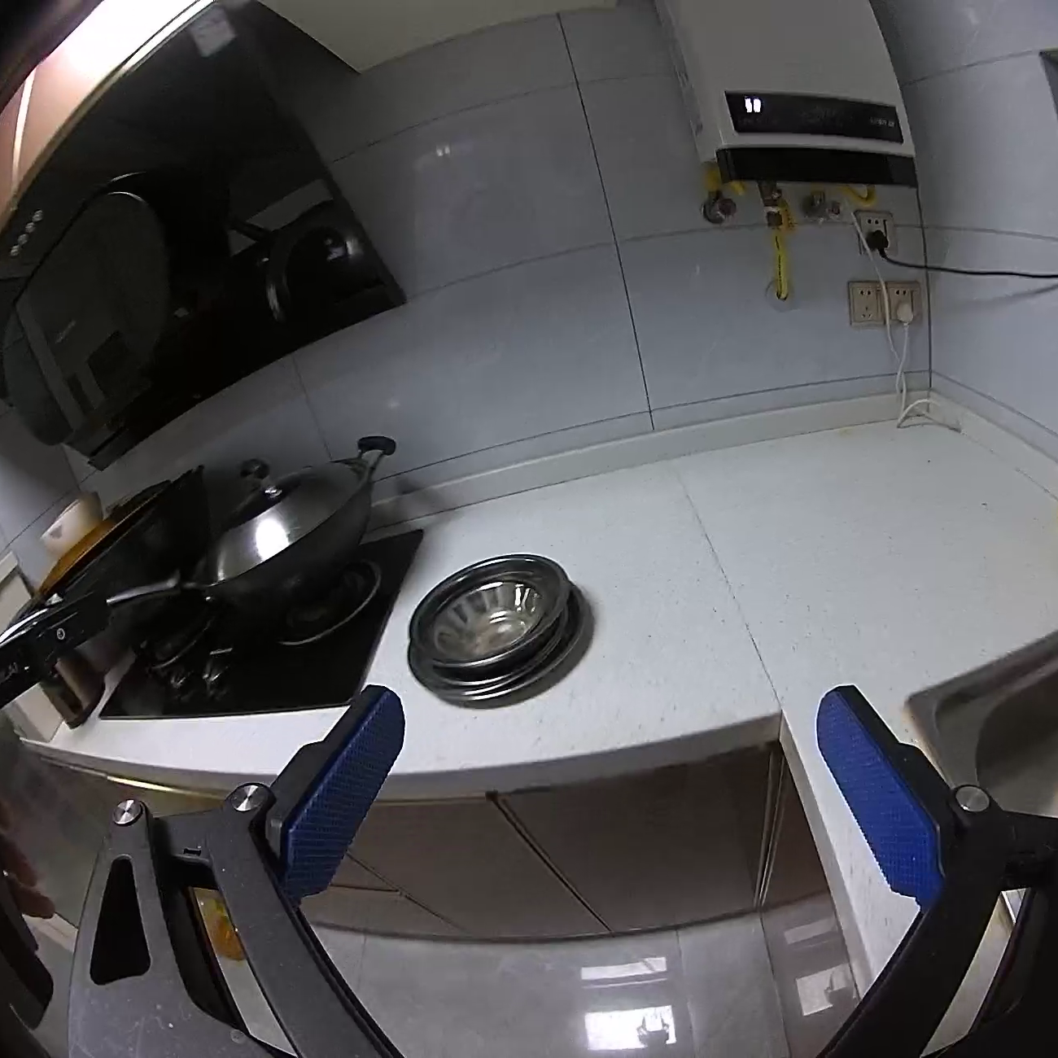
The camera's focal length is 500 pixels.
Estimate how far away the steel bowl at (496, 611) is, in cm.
53.7
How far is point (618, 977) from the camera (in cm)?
78.0
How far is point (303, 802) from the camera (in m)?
0.06
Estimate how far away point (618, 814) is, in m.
0.48
